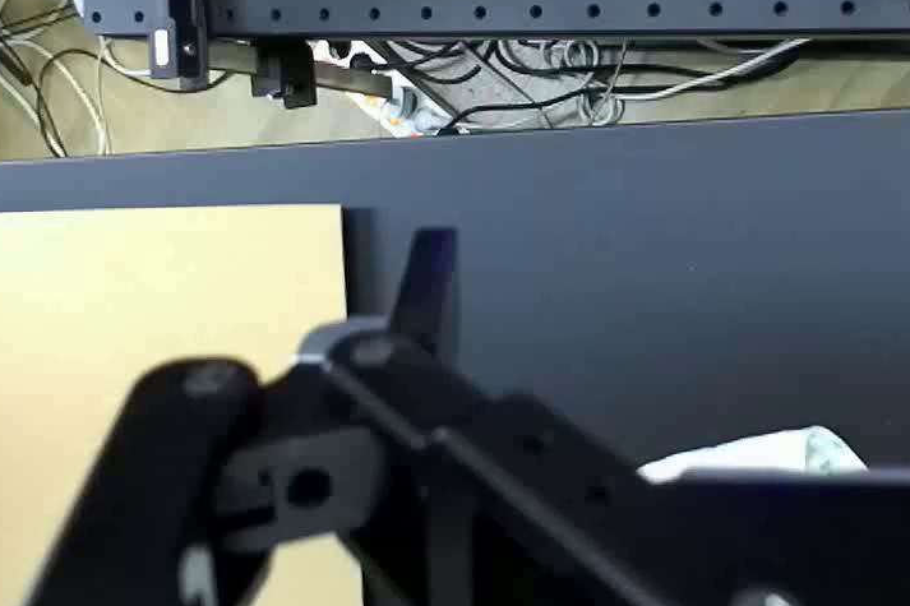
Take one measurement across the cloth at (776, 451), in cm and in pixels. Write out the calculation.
True span: about 9.1 cm
Endpoints: (663, 458), (849, 447)
Apparent span = sqrt((849 - 663)^2 + (458 - 447)^2) = 186 px
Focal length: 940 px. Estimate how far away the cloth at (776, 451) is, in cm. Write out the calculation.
Depth = focal length * true span / apparent span = 940 * 9.1 / 186 = 46.0 cm
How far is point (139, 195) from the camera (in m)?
0.60
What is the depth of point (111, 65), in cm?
184.0
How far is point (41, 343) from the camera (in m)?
0.61
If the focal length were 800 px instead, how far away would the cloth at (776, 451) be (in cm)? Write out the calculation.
Depth = focal length * true span / apparent span = 800 * 9.1 / 186 = 39.1 cm
